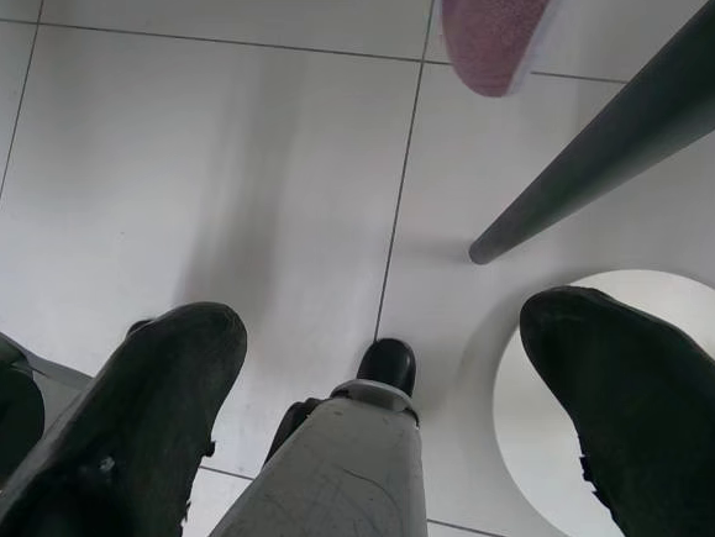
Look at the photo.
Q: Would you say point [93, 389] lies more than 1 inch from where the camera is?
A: yes
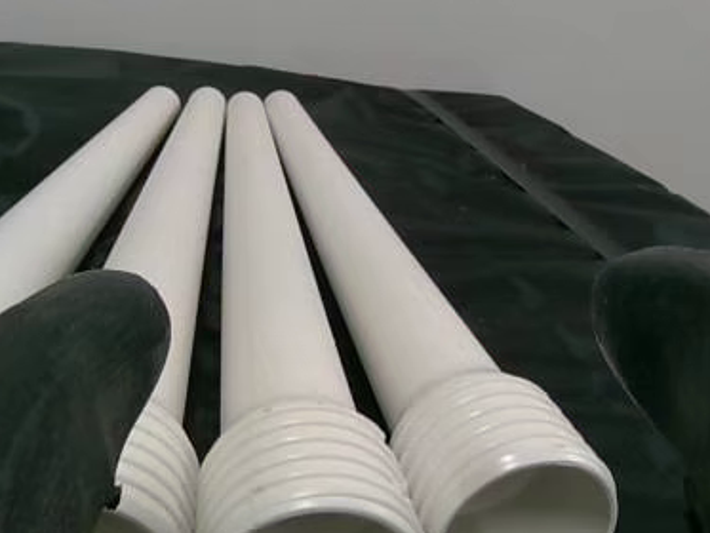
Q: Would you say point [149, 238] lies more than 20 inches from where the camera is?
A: no
